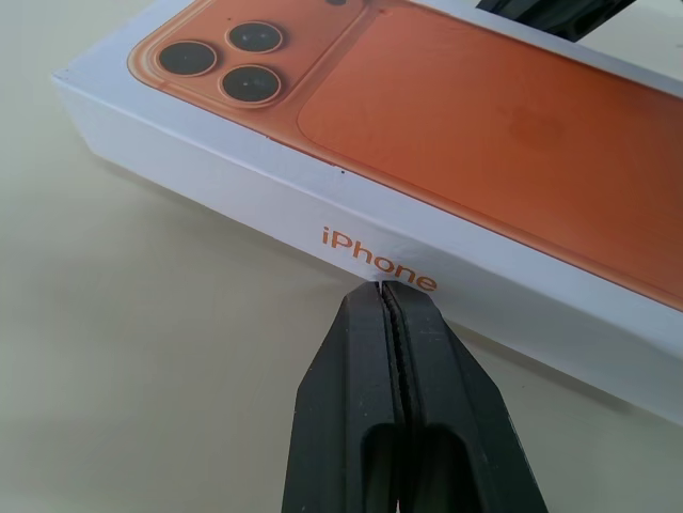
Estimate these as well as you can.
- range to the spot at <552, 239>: 8.4 cm.
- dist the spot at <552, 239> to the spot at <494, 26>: 7.5 cm.
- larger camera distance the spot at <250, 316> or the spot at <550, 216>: The spot at <250, 316>.
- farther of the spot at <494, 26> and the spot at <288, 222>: The spot at <494, 26>.
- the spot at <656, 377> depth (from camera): 8.4 cm.
